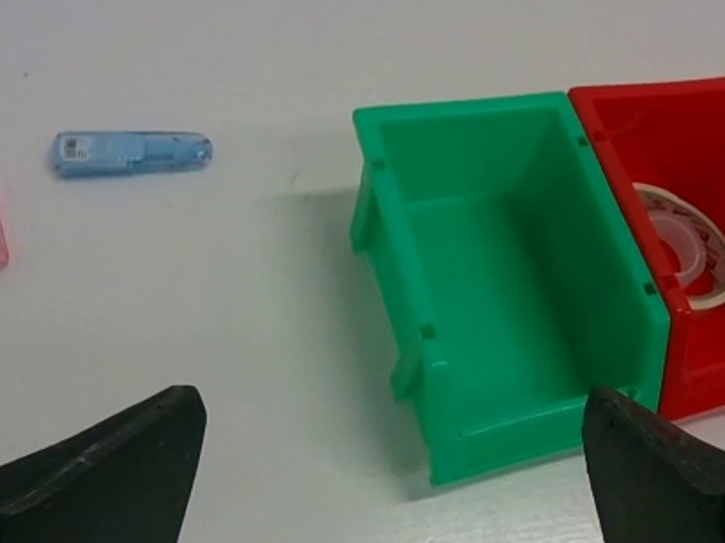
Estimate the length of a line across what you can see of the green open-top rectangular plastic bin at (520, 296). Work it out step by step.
True size ≈ 18.0 cm
Edges: (461, 104), (558, 451)
Size in the image = √((558 − 461)² + (451 − 104)²) = 360 px
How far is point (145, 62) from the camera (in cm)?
42.5
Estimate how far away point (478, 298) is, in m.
0.39
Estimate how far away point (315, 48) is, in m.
0.46
